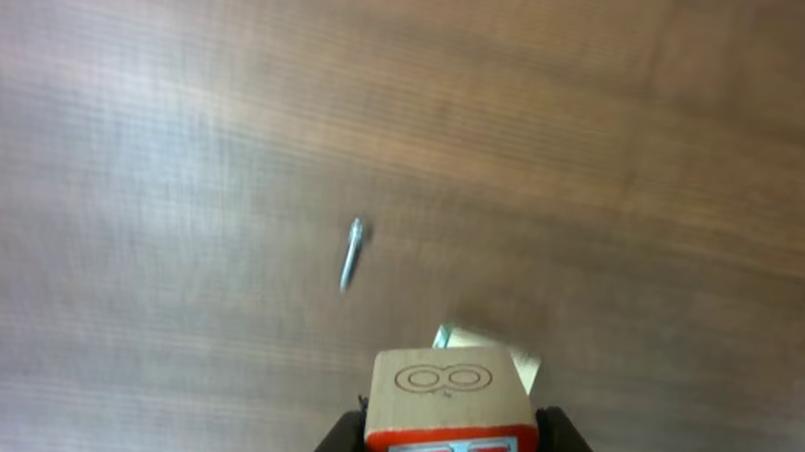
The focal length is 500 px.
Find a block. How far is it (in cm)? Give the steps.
Location: (449, 423)
Opposite edges: (366, 441), (536, 441)
Size in pixels = 536 - 366 = 170 px
True size ~ 2.8 cm
Depth = focal length * true size / size in pixels = 500 * 2.8 / 170 = 8.2 cm
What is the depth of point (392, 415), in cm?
8.5
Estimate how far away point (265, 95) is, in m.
0.176
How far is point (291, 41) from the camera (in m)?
0.177
